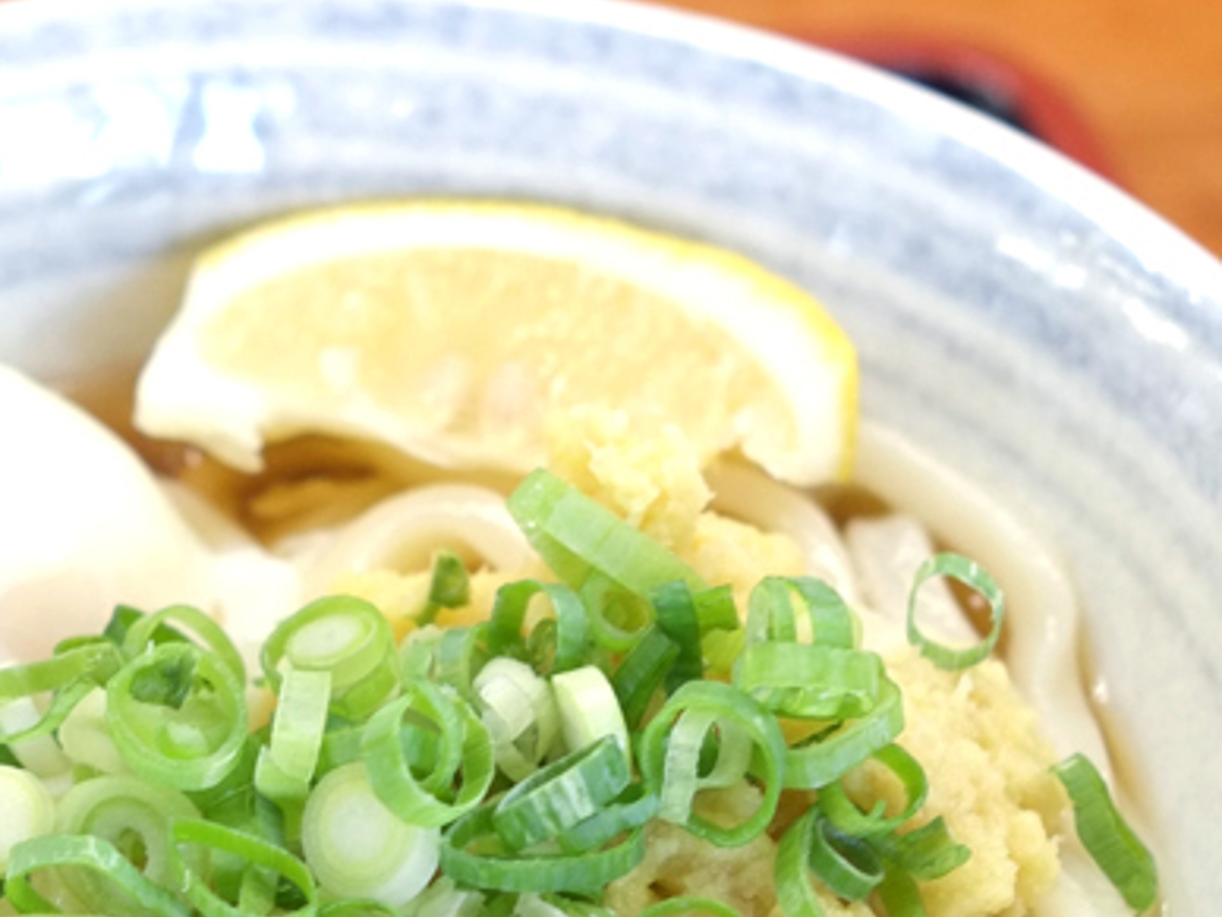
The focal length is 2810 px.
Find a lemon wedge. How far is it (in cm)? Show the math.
Position in the image: (496, 338)
Opposite edges: (168, 332), (855, 357)
Size in the image = √((855 - 168)² + (357 - 332)²) = 687 px
Physical size ≈ 6.2 cm
Distance from the camera = focal length × physical size / size in the image = 2810 × 6.2 / 687 = 25.4 cm
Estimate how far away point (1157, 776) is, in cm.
23.1
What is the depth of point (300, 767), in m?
0.20
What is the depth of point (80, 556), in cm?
23.8
